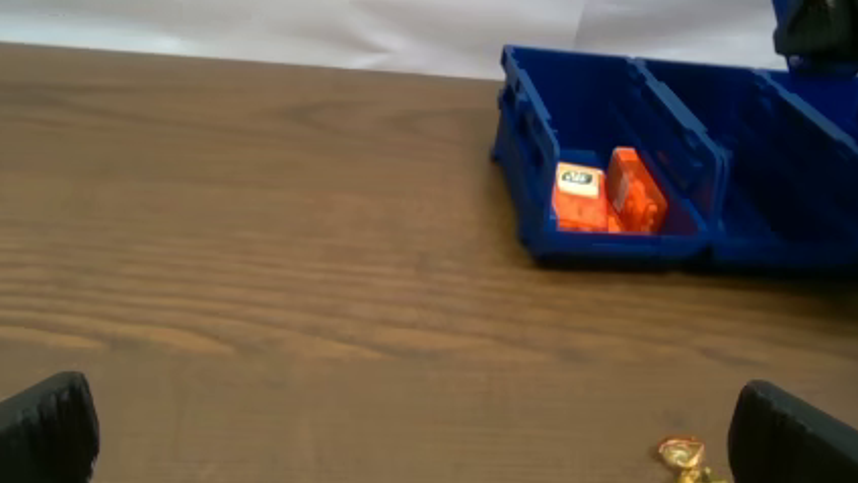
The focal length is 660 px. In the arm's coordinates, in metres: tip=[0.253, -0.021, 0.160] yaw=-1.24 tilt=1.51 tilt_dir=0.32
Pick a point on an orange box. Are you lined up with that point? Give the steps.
Orange box: at (637, 193)
Where the gripper would land if lowered straight down: below the picture
Gap right in the picture ≈ 0.140 m
Gap up in the picture ≈ 0.275 m
Picture right, in the arm's axes = (cos(yaw), sin(yaw)) = (cos(-1.24), sin(-1.24)) = (0.325, -0.946)
Picture up, in the arm's axes = (-sin(yaw), cos(yaw)) = (0.946, 0.325)
Move = gap right × picture right + gap up × picture up = 0.140 × (0.325, -0.946) + 0.275 × (0.946, 0.325) = (0.306, -0.043) m
New position = tip + move = (0.253, -0.021) + (0.306, -0.043) = (0.559, -0.064) m
Length of the move = √(0.306² + (-0.043)²) = 0.309 m
Lined up (within 0.02 m)? 0.309 ≥ 0.02, so no
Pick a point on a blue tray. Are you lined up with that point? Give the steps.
Blue tray: at (816, 177)
Where the gripper would land if lowered straight down: below the picture
Gap right in the picture ≈ 0.261 m
Gap up in the picture ≈ 0.308 m
Picture right, in the arm's axes = (cos(yaw), sin(yaw)) = (cos(-1.24), sin(-1.24)) = (0.325, -0.946)
Picture up, in the arm's axes = (-sin(yaw), cos(yaw)) = (0.946, 0.325)
Move = gap right × picture right + gap up × picture up = 0.261 × (0.325, -0.946) + 0.308 × (0.946, 0.325) = (0.376, -0.147) m
New position = tip + move = (0.253, -0.021) + (0.376, -0.147) = (0.629, -0.168) m
Length of the move = √(0.376² + (-0.147)²) = 0.404 m
Lined up (within 0.02 m)? 0.404 ≥ 0.02, so no
